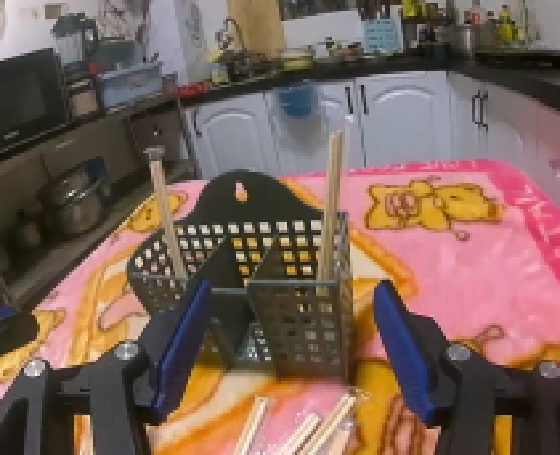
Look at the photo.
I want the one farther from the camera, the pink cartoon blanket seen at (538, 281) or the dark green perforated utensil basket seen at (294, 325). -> the pink cartoon blanket
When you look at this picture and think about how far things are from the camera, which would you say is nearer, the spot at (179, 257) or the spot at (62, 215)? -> the spot at (179, 257)
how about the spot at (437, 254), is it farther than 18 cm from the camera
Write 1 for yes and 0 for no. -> 1
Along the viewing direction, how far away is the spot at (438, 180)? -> 54.6 cm
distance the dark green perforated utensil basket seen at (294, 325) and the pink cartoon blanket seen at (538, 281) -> 27.0 cm
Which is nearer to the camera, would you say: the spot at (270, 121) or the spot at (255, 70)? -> the spot at (270, 121)
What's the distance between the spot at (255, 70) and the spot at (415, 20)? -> 97.7 cm
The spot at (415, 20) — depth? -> 142.9 cm
